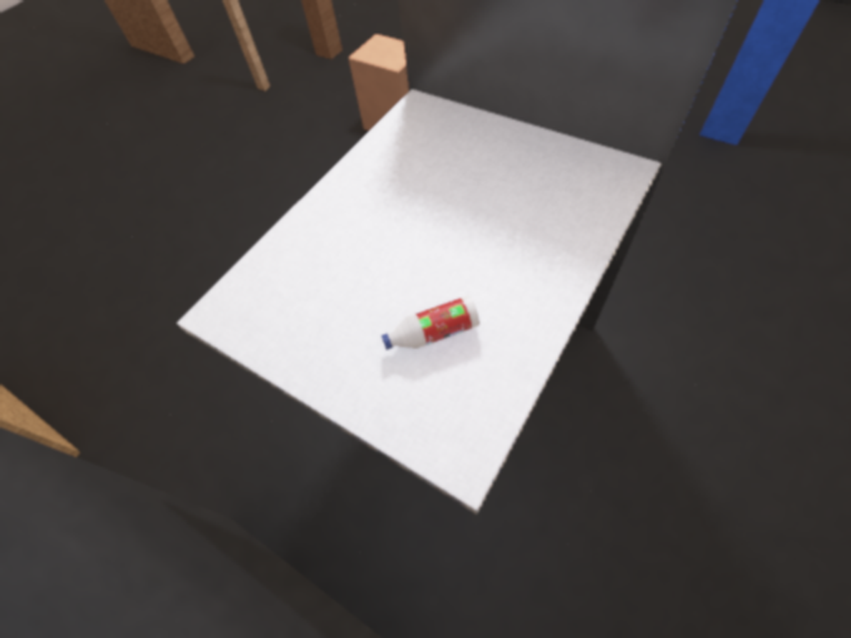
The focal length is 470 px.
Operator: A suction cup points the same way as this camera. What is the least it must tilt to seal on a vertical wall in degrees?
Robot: 58 deg
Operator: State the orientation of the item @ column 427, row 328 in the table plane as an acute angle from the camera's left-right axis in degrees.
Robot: 20 deg
